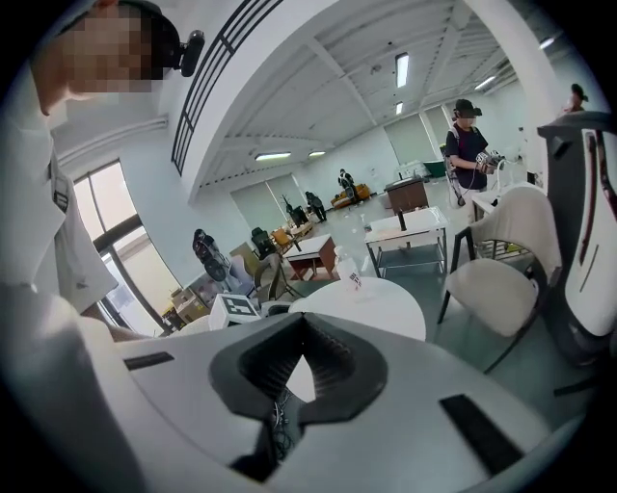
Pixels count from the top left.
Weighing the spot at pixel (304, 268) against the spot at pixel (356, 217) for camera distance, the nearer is the spot at pixel (304, 268).
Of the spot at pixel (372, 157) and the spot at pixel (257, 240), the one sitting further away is the spot at pixel (372, 157).
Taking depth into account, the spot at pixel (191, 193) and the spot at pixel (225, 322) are 3.76 meters apart.
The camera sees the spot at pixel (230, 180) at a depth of 4.08 meters.
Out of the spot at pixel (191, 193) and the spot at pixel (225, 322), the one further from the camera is the spot at pixel (191, 193).
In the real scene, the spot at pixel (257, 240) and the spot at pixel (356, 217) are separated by 3.11 meters, point to point.
